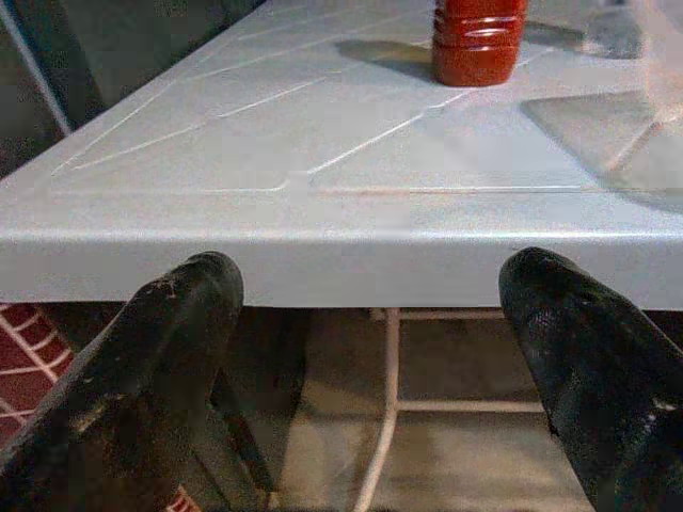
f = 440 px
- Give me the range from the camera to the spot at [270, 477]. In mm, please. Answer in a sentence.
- The distance from the camera to the spot at [270, 477] is 750 millimetres.
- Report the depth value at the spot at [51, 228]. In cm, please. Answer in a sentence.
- In this image, the depth of the spot at [51, 228] is roughly 18.3 centimetres.
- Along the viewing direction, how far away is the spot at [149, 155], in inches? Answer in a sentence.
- The depth of the spot at [149, 155] is 9.5 inches.
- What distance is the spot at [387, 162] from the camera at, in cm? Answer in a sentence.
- Relative to the camera, the spot at [387, 162] sits at a depth of 21.0 centimetres.
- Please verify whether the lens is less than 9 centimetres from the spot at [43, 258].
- No.
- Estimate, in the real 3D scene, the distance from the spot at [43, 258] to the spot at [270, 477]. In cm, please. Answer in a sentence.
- From the spot at [43, 258] to the spot at [270, 477] it is 68.4 centimetres.
